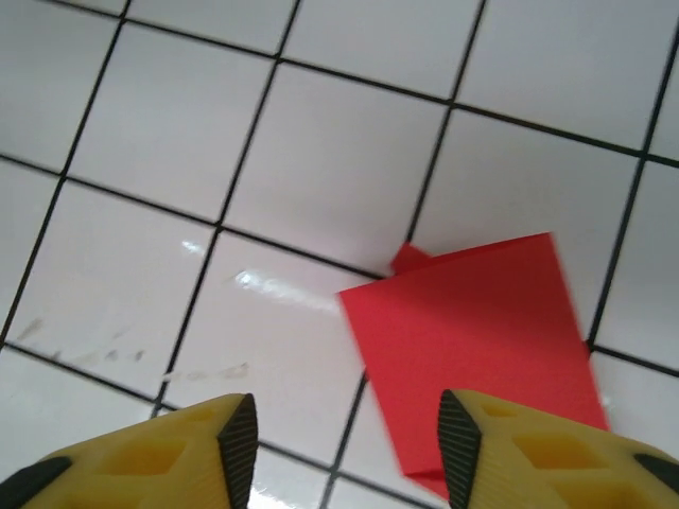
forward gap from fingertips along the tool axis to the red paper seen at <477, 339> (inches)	3.2
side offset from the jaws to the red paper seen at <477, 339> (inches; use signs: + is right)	+2.3
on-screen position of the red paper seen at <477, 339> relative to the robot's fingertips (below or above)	above
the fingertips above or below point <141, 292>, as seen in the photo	below
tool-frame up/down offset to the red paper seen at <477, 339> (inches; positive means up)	-1.7
